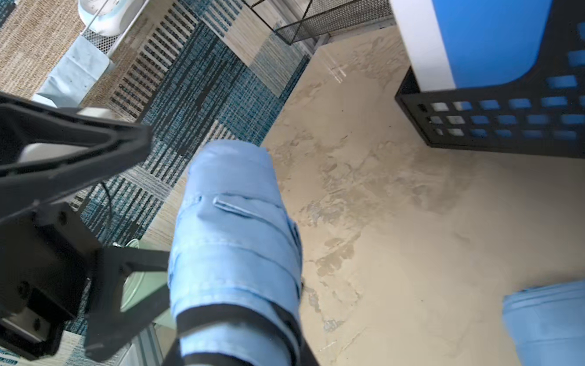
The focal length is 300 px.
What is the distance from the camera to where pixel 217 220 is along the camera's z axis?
0.09 meters

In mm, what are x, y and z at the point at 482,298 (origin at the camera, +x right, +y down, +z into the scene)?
(160, 93, 292)

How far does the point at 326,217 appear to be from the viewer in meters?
0.45

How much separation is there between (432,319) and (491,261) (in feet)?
0.23

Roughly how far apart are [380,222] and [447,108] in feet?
0.45

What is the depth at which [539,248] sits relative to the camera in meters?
0.29

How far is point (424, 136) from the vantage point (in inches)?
15.07

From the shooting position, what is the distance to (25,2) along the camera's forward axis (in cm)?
42.7

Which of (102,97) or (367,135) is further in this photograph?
(102,97)

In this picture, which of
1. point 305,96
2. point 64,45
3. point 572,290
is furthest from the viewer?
point 305,96

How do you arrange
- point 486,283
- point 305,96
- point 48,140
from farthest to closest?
point 305,96 → point 486,283 → point 48,140

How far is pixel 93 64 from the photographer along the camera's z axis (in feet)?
1.35

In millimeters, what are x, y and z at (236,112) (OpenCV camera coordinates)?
(-138, -159, 699)

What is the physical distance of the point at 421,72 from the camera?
329 mm

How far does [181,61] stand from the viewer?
600 millimetres

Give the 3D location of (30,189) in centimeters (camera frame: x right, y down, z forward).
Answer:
(-8.6, 0.2, 8.3)

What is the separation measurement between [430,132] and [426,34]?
0.366ft

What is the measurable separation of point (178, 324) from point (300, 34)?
2.038 ft

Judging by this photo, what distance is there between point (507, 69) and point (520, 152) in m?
0.09

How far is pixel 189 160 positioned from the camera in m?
0.65

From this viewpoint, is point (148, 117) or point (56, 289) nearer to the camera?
point (56, 289)

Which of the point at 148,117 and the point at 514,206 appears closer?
the point at 514,206

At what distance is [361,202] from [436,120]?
5.08 inches
